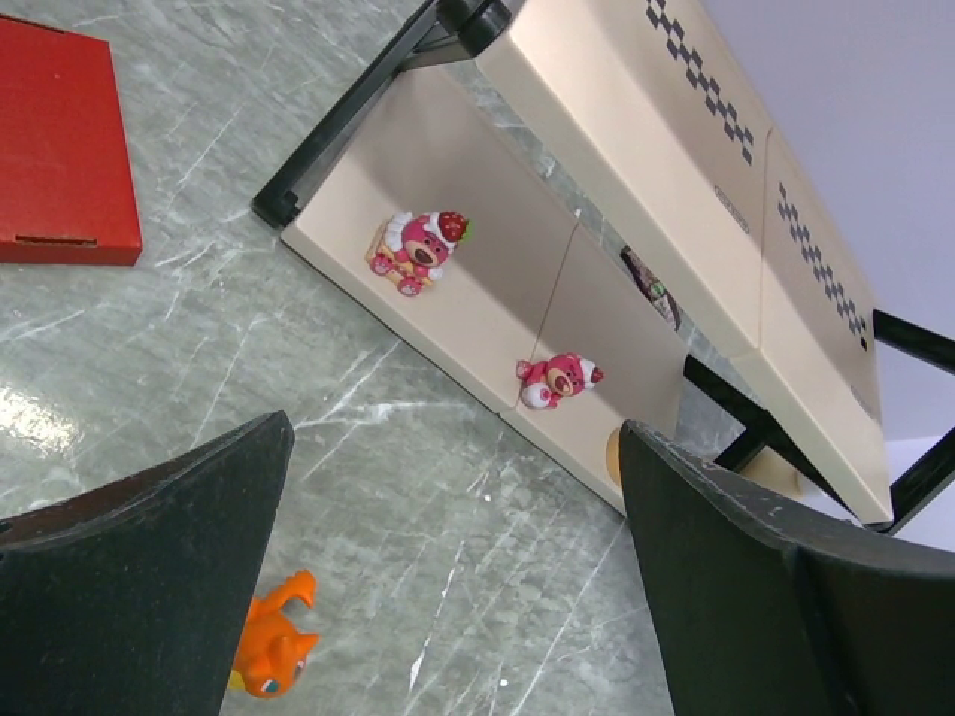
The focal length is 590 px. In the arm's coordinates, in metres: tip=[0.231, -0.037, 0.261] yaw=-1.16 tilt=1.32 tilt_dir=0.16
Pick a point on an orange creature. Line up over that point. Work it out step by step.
Orange creature: pixel (273, 649)
Going straight down, the gripper lands at: (157, 499)
Offset right in the picture ≈ 0.052 m
Offset up in the picture ≈ -0.075 m
Picture right, in the arm's axes = (cos(yaw), sin(yaw)) = (cos(-1.16), sin(-1.16)) = (0.399, -0.917)
Picture up, in the arm's axes = (-sin(yaw), cos(yaw)) = (0.917, 0.399)
Move = offset right × picture right + offset up × picture up = 0.052 × (0.399, -0.917) + (-0.075) × (0.917, 0.399) = (-0.048, -0.078) m
New position = tip + move = (0.231, -0.037) + (-0.048, -0.078) = (0.183, -0.115) m
Distance to move = √((-0.048)² + (-0.078)²) = 0.092 m
Lined up before the move (within 0.02 m)? 0.092 ≥ 0.02, so no
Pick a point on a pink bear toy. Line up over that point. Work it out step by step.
Pink bear toy: pixel (555, 379)
Going straight down, the gripper lands at: (157, 499)
Offset right in the picture ≈ 0.261 m
Offset up in the picture ≈ 0.112 m
Picture right, in the arm's axes = (cos(yaw), sin(yaw)) = (cos(-1.16), sin(-1.16)) = (0.399, -0.917)
Picture up, in the arm's axes = (-sin(yaw), cos(yaw)) = (0.917, 0.399)
Move = offset right × picture right + offset up × picture up = 0.261 × (0.399, -0.917) + 0.112 × (0.917, 0.399) = (0.207, -0.195) m
New position = tip + move = (0.231, -0.037) + (0.207, -0.195) = (0.438, -0.232) m
Distance to move = √(0.207² + (-0.195)²) = 0.284 m
Lined up before the move (within 0.02 m)? 0.284 ≥ 0.02, so no
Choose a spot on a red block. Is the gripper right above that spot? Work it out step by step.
Red block: pixel (67, 200)
Going straight down, the gripper lands at: (157, 499)
Offset right in the picture ≈ -0.077 m
Offset up in the picture ≈ 0.146 m
Picture right, in the arm's axes = (cos(yaw), sin(yaw)) = (cos(-1.16), sin(-1.16)) = (0.399, -0.917)
Picture up, in the arm's axes = (-sin(yaw), cos(yaw)) = (0.917, 0.399)
Move = offset right × picture right + offset up × picture up = -0.077 × (0.399, -0.917) + 0.146 × (0.917, 0.399) = (0.103, 0.129) m
New position = tip + move = (0.231, -0.037) + (0.103, 0.129) = (0.334, 0.092) m
Distance to move = √(0.103² + 0.129²) = 0.165 m
Lined up (within 0.02 m)? 0.165 ≥ 0.02, so no
